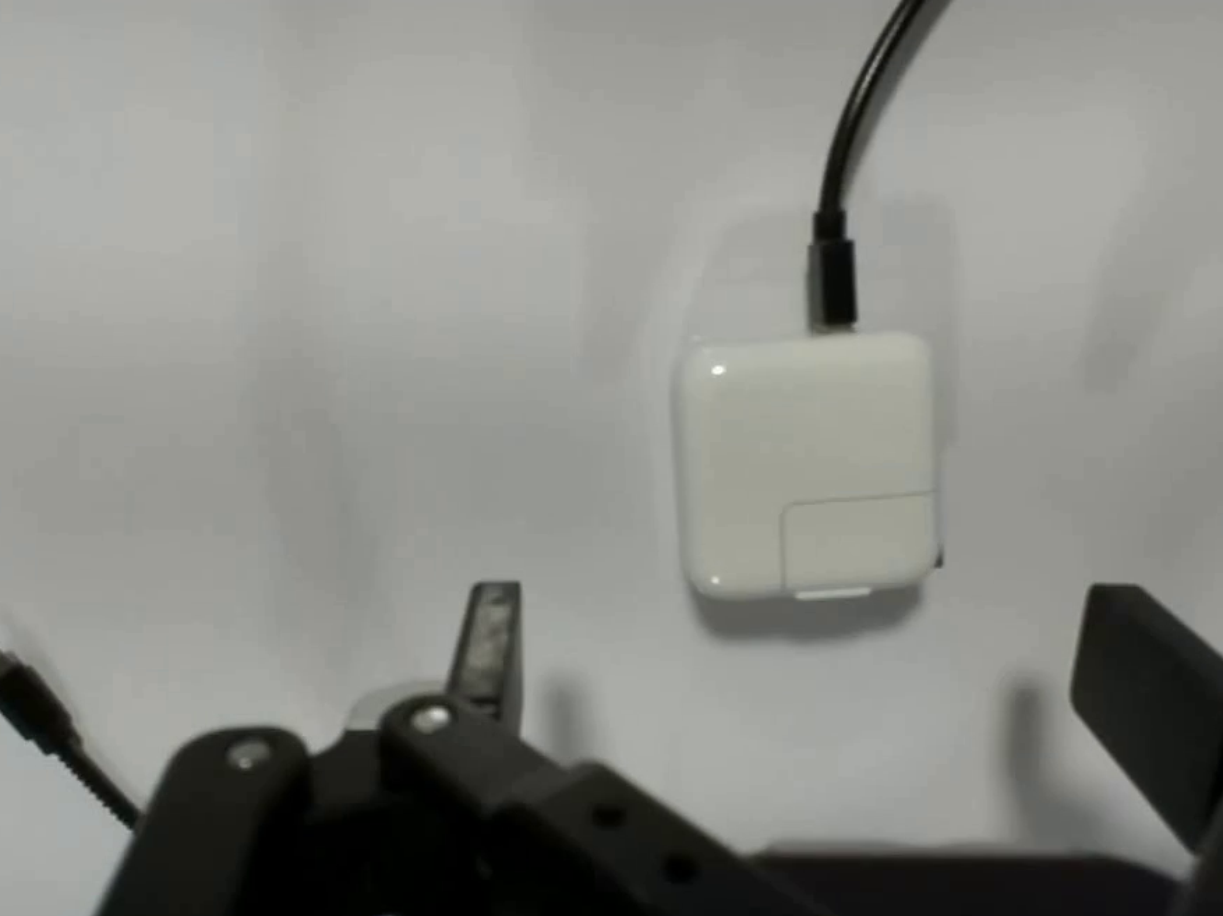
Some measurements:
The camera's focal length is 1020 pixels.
The distance from the white plug located at [803, 413] to the slim black connector located at [17, 688] is 17 cm.
Of the two, the white plug and the slim black connector located at [17, 688], the one nearest the camera is the white plug.
The true width of the white plug is 5 cm.
